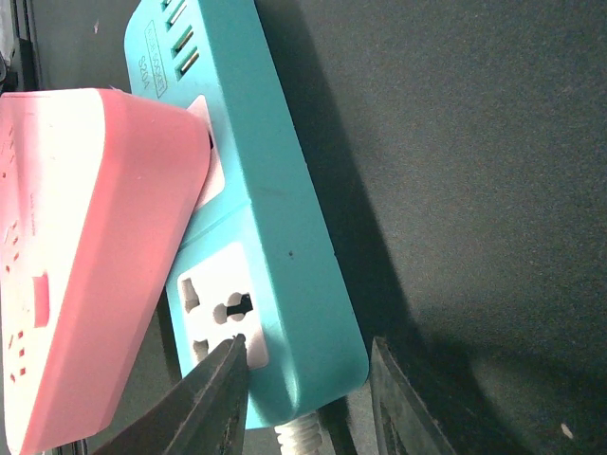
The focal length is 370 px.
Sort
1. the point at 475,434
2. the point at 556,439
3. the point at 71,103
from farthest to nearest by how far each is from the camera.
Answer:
the point at 71,103
the point at 556,439
the point at 475,434

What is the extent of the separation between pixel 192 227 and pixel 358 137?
0.057m

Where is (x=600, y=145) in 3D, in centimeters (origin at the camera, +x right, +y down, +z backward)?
(6.1, -1.7, -7.4)

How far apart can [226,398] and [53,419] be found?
92mm

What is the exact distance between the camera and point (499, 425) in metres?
0.084

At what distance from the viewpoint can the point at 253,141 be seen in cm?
10.8

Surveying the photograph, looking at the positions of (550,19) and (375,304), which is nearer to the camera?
(550,19)

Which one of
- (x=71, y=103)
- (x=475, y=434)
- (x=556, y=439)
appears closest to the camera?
(x=475, y=434)

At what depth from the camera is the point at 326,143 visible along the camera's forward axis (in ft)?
0.391

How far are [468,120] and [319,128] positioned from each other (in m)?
0.047

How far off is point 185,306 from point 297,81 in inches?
3.32

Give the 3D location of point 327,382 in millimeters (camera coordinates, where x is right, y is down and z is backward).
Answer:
(7, 38, -91)

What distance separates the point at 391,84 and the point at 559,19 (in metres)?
0.040

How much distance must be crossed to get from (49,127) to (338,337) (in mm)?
107

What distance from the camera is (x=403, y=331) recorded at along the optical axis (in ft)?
0.328

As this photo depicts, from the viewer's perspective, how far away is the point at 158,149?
9.6 centimetres

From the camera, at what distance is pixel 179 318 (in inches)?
4.65

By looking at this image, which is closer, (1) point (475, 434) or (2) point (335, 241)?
(1) point (475, 434)

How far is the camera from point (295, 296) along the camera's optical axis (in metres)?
0.095

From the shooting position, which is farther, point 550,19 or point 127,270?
point 127,270

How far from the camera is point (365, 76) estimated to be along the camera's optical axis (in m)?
0.111

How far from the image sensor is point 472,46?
91 mm

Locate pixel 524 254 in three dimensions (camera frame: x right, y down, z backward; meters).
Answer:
(0.050, 0.006, -0.082)
